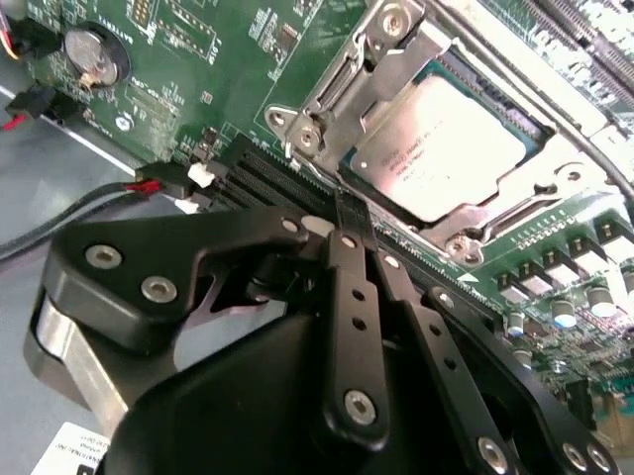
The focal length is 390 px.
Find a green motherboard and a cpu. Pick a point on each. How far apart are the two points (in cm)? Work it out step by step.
Green motherboard: pixel (227, 58), depth ~ 12.9 cm
Cpu: pixel (450, 148), depth ~ 11.9 cm
Difference across the image ~ 7.7 cm
Depth difference = 12.9 - 11.9 = 1.0 cm
Total distance = sqrt(difference across the image**2 + depth difference**2) = sqrt(7.7**2 + 1.0**2) = 7.8 cm
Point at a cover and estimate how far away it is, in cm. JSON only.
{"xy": [396, 54], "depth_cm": 10.5}
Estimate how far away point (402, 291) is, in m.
0.113
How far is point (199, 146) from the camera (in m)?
0.159
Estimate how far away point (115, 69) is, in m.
0.139
